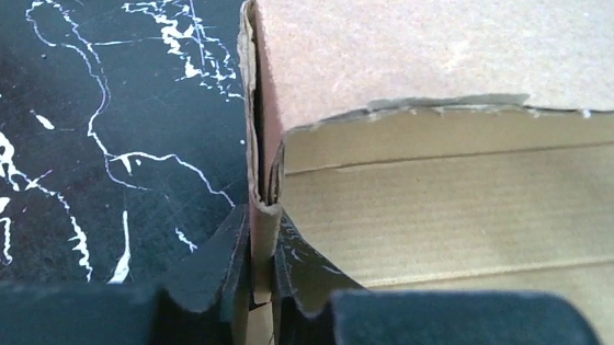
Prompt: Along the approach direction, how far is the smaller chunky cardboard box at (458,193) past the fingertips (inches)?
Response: It's 0.8 inches.

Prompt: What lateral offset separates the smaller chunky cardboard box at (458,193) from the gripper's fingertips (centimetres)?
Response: About 7.9 centimetres to the right, I think.

